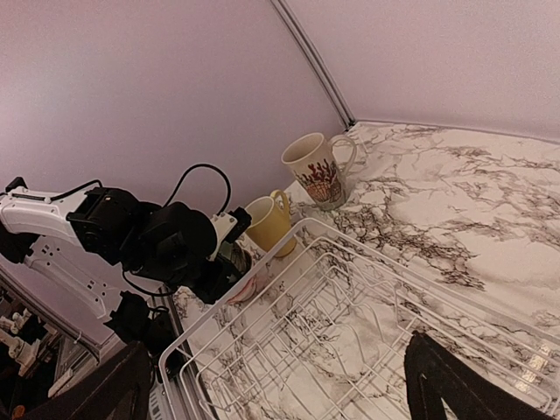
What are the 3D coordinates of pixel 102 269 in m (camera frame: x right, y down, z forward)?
(-0.442, 0.161, 0.688)

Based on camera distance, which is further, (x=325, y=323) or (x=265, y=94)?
(x=265, y=94)

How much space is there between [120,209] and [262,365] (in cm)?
30.3

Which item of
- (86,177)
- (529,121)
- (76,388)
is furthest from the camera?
(86,177)

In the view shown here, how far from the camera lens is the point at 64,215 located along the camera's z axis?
1.027 feet

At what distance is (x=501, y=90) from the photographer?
415mm

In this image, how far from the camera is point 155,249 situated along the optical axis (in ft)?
1.095

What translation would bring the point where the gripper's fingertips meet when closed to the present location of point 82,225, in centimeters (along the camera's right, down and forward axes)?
(-22.5, -3.1, 21.2)

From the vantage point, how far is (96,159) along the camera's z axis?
615mm

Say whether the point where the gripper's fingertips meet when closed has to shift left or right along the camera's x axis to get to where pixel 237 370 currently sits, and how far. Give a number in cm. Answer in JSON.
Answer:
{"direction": "left", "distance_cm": 5.8}

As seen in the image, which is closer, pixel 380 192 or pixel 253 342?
pixel 253 342

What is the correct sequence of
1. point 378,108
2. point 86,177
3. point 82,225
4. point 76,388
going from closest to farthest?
point 76,388
point 82,225
point 86,177
point 378,108

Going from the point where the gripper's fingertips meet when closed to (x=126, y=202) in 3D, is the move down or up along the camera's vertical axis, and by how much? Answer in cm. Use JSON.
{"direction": "up", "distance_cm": 5.8}

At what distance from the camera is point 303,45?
2.533 feet

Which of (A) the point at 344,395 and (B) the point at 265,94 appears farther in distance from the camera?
(B) the point at 265,94

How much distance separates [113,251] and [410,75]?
0.659 m

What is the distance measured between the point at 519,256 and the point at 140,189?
753 mm

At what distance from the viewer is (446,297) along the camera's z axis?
332mm

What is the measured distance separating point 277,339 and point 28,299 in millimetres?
659

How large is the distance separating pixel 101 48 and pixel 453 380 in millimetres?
778

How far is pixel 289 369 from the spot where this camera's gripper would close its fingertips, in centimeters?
34.4

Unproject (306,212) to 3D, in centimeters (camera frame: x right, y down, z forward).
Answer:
(7.3, 0.9, 65.0)

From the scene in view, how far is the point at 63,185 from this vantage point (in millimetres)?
587

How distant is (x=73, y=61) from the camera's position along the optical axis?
0.528m

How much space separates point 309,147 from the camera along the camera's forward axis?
0.593 m

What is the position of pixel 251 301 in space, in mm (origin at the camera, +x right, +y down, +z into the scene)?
(-39, 172, 536)

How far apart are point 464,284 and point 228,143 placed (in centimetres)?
62.0
